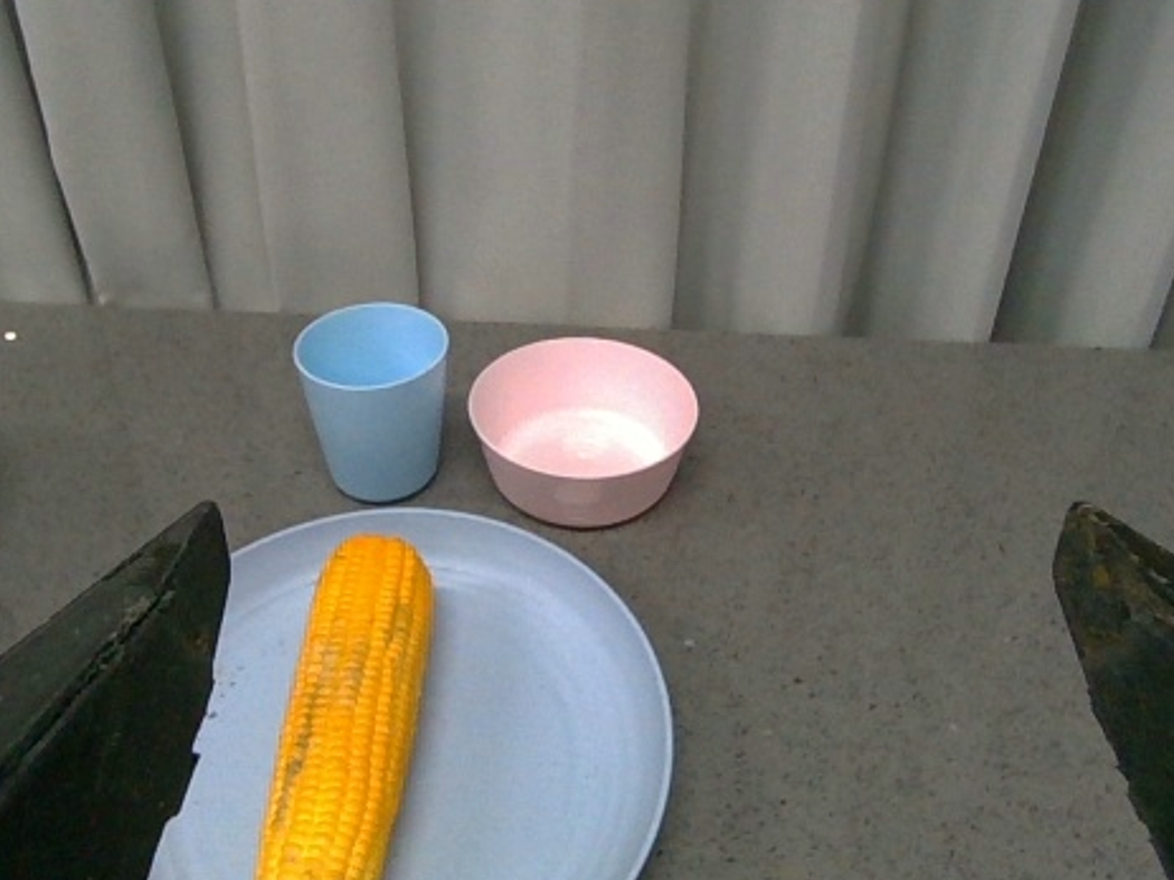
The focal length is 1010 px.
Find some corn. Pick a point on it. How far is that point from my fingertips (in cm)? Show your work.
Where the fingertips would meet: pixel (618, 528), depth ≈ 10.0 cm
Corn: pixel (348, 706), depth ≈ 36.6 cm
Ahead = object depth − fingertip depth = 36.6 − 10.0 = 26.6 cm
Right of the fingertips ≈ -7.7 cm
Down from the fingertips ≈ 12.5 cm
Distance = √(ahead² + right² + down²) = √(26.6² + (-7.7)² + 12.5²) = 30.4 cm
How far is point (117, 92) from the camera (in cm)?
60.9
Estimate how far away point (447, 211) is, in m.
0.662
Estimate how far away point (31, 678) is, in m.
0.073
